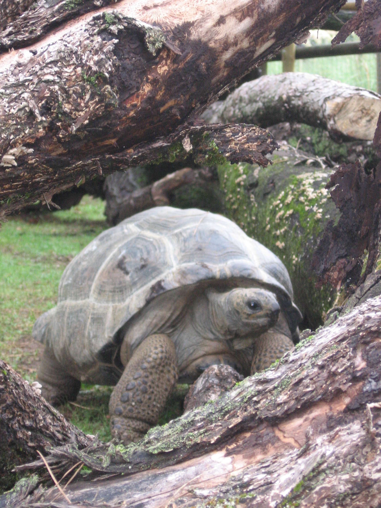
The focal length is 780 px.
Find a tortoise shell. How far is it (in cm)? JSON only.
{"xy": [148, 276], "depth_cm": 241.8}
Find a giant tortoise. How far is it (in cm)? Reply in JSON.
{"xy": [162, 312], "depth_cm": 242.8}
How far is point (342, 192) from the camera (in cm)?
176.8
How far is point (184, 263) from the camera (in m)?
2.41
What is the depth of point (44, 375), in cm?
262.1
